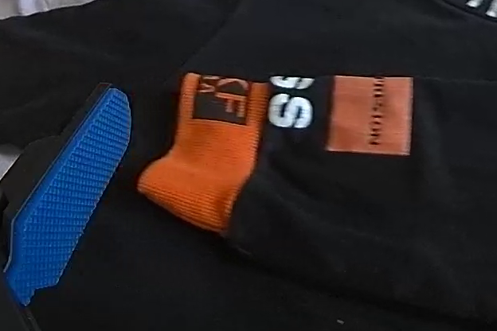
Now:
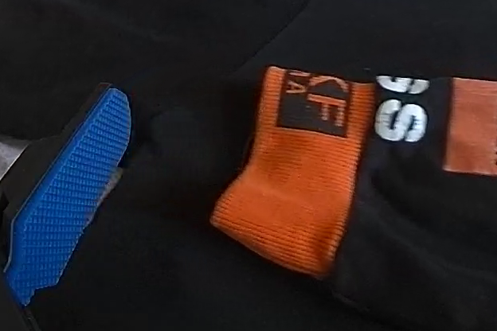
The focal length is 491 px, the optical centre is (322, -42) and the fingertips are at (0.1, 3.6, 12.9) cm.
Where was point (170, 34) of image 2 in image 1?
[116, 55]
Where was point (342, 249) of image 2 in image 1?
[236, 208]
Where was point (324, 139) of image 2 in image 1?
[229, 127]
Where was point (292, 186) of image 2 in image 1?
[203, 164]
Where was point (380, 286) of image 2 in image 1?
[268, 239]
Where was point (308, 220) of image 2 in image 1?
[213, 187]
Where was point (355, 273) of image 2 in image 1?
[247, 229]
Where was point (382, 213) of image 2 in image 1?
[275, 184]
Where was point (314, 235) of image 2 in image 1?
[216, 197]
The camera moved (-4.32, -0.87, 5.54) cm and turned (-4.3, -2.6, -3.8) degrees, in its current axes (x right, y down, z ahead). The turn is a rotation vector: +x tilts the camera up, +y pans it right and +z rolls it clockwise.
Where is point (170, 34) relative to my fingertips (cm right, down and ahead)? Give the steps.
Match in image 1: (116, 55)
Lens distortion: too large to triangulate
Depth ≈ 25.9 cm
Right of the camera ≈ -8.4 cm
Down from the camera ≈ 4.2 cm
From the fingertips = (right, down, depth) - fingertips = (-8.4, 4.2, 25.9) - (0.1, 3.6, 12.9) = (-8.5, 0.6, 13.0) cm
Would closing now pinch that exact spot? no
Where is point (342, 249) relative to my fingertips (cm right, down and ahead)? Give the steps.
Match in image 1: (236, 208)
Lens distortion: too large to triangulate
Depth ≈ 15.1 cm
Right of the camera ≈ 0.7 cm
Down from the camera ≈ 10.3 cm
From the fingertips = (right, down, depth) - fingertips = (0.7, 10.3, 15.1) - (0.1, 3.6, 12.9) = (0.6, 6.7, 2.2) cm
Would closing now pinch that exact spot? no
